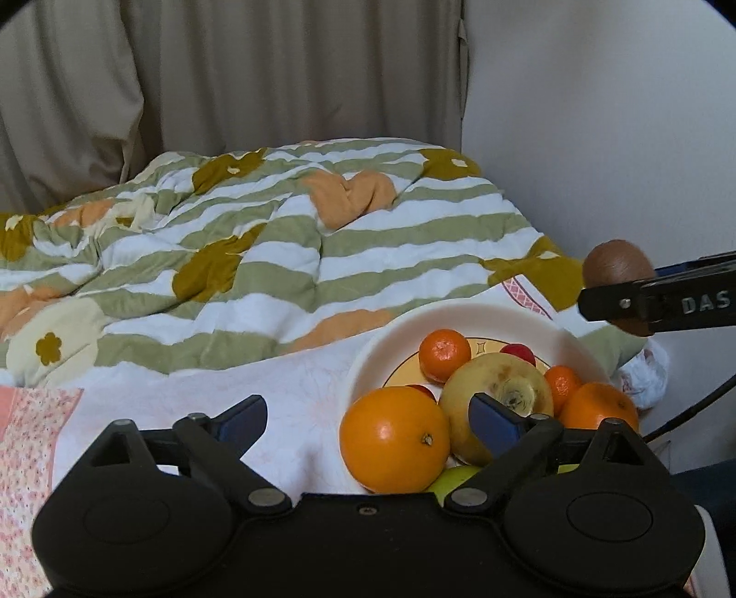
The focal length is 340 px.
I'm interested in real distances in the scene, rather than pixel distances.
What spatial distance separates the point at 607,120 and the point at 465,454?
0.786 m

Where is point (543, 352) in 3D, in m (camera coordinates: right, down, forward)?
(0.139, 0.025, 0.248)

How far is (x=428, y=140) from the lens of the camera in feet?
4.072

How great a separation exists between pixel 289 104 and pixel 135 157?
0.568 m

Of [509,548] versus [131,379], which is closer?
[509,548]

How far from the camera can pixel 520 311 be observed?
9.92 inches

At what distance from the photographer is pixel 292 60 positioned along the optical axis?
34.45 inches

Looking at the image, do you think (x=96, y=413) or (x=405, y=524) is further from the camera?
(x=96, y=413)

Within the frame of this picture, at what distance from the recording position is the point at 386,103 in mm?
1120

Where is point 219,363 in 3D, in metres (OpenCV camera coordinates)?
(-0.202, 0.058, 0.432)

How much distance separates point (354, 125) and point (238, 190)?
1.980 ft

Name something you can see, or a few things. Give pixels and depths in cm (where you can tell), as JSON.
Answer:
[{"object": "yellow pear-like fruit", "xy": [500, 395]}, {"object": "kiwi", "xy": [616, 264], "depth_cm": 15.2}, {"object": "white wall", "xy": [598, 138], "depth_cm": 57.4}, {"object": "white bowl", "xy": [487, 313], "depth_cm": 25.8}, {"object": "pale floral cloth", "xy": [285, 391], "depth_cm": 24.4}]

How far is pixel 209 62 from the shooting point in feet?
2.637

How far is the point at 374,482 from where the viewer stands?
155 mm

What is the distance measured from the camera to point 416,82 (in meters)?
1.051

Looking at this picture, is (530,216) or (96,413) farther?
(530,216)

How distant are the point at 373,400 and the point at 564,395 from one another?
138mm

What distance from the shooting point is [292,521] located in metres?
0.055
